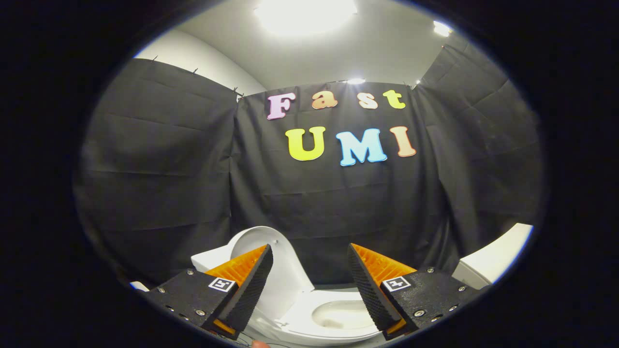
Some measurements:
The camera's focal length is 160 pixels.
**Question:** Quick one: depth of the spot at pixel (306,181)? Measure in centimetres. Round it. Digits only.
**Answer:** 56

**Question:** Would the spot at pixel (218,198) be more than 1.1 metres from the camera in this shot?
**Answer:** No.

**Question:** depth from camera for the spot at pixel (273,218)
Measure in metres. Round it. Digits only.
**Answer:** 0.56

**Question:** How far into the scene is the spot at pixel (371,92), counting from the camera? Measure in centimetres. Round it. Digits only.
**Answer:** 57

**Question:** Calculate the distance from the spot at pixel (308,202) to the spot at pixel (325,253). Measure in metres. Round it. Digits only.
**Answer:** 0.24

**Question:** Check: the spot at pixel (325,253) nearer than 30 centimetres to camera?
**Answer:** No.

